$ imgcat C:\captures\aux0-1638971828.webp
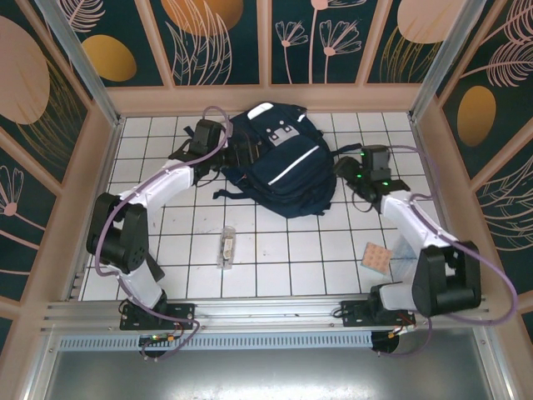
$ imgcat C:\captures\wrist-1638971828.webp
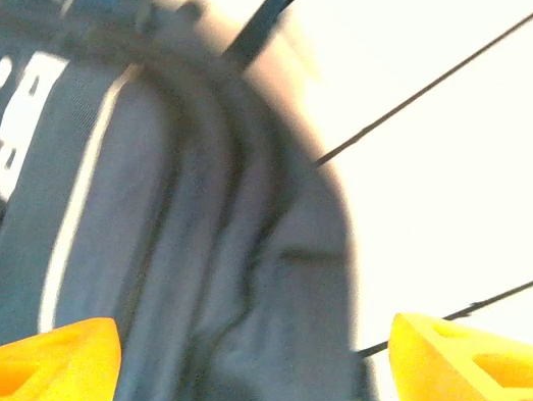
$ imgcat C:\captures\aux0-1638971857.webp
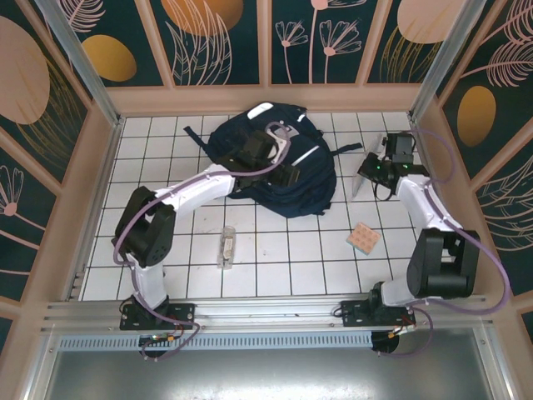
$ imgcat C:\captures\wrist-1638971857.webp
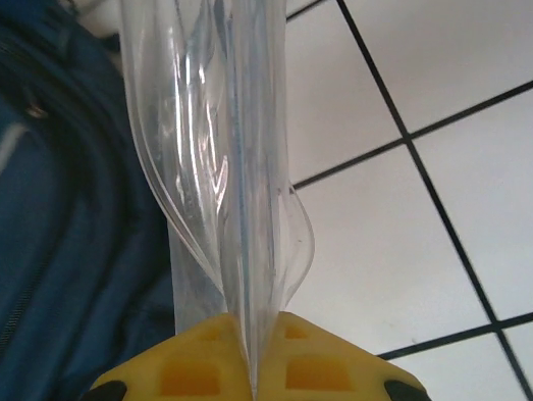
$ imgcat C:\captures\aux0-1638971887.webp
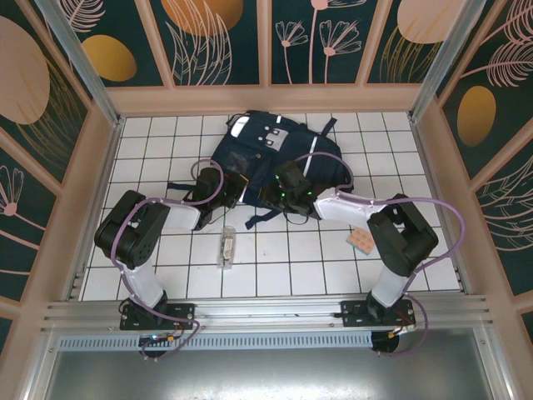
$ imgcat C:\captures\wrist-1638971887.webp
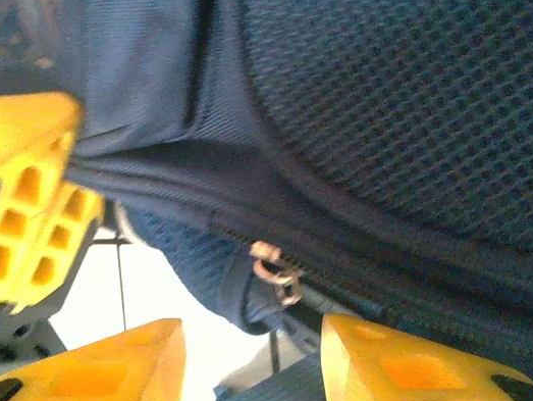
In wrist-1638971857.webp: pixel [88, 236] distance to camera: 8 inches
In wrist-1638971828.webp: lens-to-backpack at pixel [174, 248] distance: 8 inches
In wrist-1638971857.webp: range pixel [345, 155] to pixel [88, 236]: 6 inches
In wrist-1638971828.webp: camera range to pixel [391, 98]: 8 inches
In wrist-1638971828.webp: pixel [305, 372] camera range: 8 inches
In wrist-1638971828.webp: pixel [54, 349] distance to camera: 3 inches
